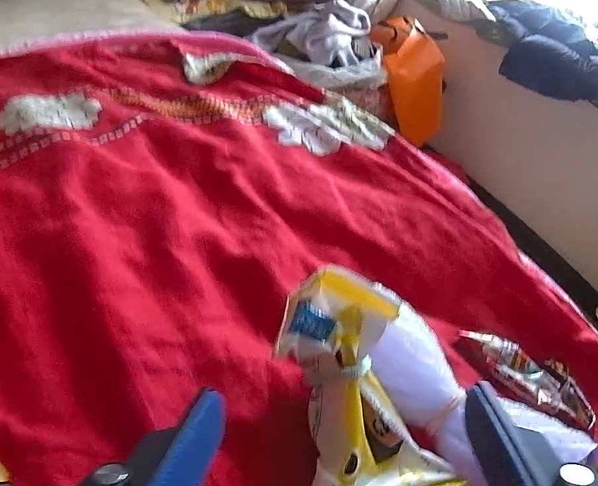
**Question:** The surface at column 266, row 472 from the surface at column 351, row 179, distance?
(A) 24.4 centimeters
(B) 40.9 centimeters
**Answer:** (A) 24.4 centimeters

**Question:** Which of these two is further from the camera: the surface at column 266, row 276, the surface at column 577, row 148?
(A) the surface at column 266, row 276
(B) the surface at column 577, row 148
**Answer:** (B) the surface at column 577, row 148

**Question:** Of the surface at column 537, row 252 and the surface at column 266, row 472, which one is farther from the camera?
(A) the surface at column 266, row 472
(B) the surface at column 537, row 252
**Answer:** (B) the surface at column 537, row 252

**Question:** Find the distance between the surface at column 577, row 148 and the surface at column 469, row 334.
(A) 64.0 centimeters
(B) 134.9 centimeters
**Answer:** (B) 134.9 centimeters

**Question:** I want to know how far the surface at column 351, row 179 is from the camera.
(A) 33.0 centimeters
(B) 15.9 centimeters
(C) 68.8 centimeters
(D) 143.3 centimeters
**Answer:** (A) 33.0 centimeters

